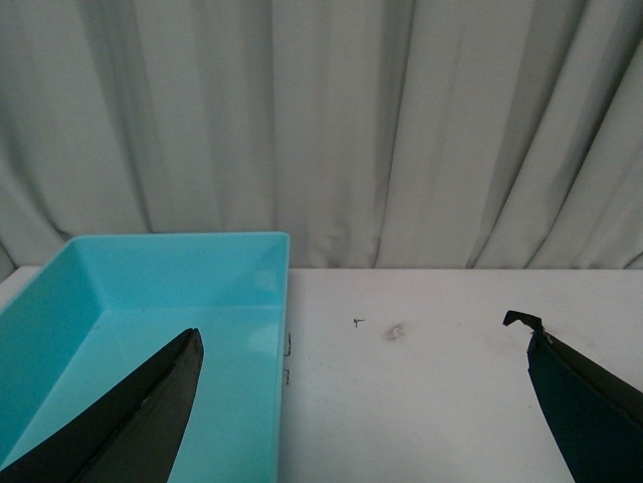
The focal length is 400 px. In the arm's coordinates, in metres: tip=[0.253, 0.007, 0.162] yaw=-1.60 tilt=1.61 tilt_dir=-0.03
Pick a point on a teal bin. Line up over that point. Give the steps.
Teal bin: pixel (151, 302)
Spot straight below the gripper: below the image
Gap right in the image ≈ -0.208 m
Gap up in the image ≈ 0.316 m
Image right, in the arm's axes = (cos(yaw), sin(yaw)) = (cos(-1.60), sin(-1.60)) = (-0.029, -1.000)
Image up, in the arm's axes = (-sin(yaw), cos(yaw)) = (1.000, -0.029)
Move = gap right × image right + gap up × image up = -0.208 × (-0.029, -1.000) + 0.316 × (1.000, -0.029) = (0.322, 0.199) m
New position = tip + move = (0.253, 0.007) + (0.322, 0.199) = (0.575, 0.206) m
Distance to move = √(0.322² + 0.199²) = 0.379 m
Lined up before moving (within 0.02 m)? 0.379 ≥ 0.02, so no
